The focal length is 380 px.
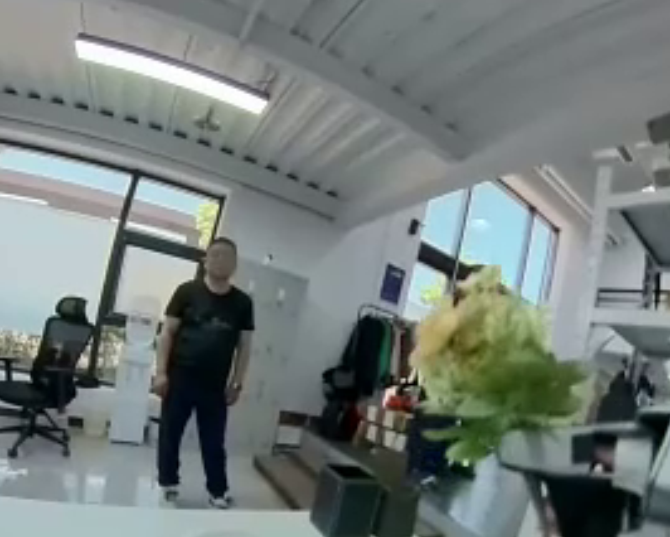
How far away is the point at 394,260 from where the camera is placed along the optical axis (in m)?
4.677

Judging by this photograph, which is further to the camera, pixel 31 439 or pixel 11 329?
pixel 11 329

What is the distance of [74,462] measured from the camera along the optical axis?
2.074m

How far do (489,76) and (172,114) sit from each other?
8.312ft

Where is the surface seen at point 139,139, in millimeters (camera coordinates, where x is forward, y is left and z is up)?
(3503, 1776, 1275)

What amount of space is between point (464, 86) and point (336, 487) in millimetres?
2469

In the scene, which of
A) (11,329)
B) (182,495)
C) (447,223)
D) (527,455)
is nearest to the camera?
(527,455)

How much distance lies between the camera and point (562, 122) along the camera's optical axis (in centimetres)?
210.7

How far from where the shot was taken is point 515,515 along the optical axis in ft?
6.647

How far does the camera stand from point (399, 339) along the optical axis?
4.032 m

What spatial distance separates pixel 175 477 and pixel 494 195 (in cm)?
578.2

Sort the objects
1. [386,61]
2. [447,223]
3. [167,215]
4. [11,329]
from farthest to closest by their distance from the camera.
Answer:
[447,223], [167,215], [11,329], [386,61]

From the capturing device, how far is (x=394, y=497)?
568 millimetres

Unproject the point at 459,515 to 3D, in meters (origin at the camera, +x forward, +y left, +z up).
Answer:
(1.885, -0.777, -1.452)

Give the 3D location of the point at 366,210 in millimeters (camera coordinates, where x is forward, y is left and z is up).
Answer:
(3871, -303, 571)

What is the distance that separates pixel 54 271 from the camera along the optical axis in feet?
10.700

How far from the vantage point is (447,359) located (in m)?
0.275

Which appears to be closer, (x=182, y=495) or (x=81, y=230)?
(x=182, y=495)

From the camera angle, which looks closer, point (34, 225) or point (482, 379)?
point (482, 379)

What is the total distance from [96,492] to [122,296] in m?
2.153

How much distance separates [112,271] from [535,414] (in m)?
3.974

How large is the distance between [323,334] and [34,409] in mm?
2800

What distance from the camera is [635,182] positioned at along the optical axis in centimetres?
460.0
